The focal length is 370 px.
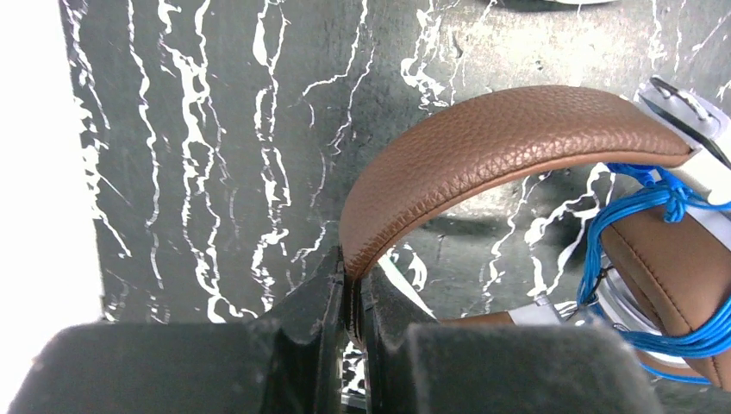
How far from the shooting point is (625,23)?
0.210 m

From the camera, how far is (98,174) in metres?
0.301

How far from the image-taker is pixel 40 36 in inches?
10.45

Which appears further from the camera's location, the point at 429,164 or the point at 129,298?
the point at 129,298

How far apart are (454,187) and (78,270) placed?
376 millimetres

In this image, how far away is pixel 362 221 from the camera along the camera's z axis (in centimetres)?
10.9

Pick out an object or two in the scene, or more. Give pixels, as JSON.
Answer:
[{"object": "blue cord", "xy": [628, 203]}]

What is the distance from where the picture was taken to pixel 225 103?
0.863 feet

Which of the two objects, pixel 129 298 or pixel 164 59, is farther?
pixel 129 298

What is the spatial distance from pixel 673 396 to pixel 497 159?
328 millimetres

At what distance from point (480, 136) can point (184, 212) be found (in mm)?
268

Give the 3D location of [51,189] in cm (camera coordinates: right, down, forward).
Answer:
(-25.0, -1.7, 29.9)

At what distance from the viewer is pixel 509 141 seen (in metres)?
0.091

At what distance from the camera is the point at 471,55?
0.228 m

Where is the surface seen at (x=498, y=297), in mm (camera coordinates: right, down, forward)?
(106, 66, 282)

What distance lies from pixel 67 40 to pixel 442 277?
32.4 centimetres

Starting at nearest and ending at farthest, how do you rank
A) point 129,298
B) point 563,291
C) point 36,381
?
1. point 36,381
2. point 563,291
3. point 129,298

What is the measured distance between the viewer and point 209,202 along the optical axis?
0.961 ft
